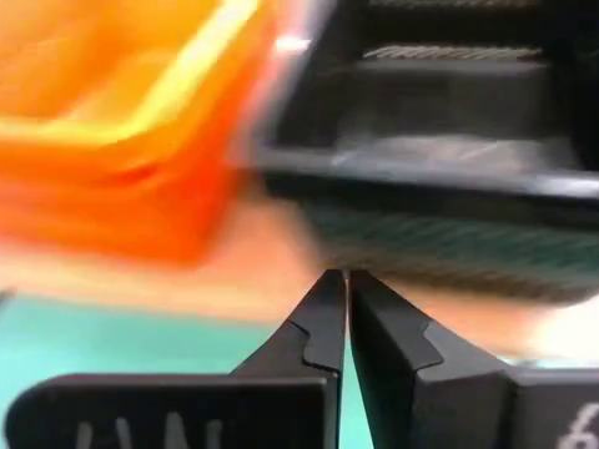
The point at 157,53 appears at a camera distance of 440 millimeters.
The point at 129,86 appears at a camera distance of 410 millimeters.
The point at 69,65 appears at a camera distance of 378 millimeters.
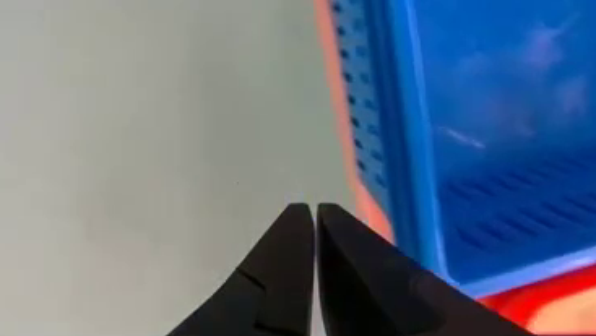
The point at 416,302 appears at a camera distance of 69 millimeters.
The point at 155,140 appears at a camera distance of 313 millimeters.
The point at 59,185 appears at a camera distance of 302 millimeters.
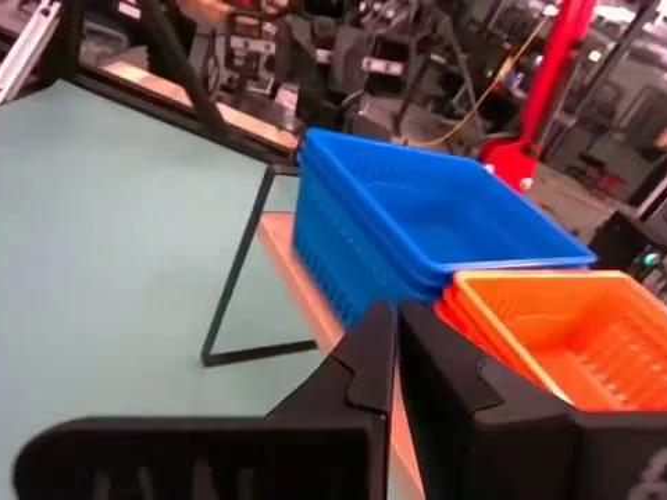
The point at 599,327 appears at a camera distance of 258 millimeters.
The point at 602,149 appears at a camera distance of 3976 millimeters.
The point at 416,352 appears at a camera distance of 87 millimeters.
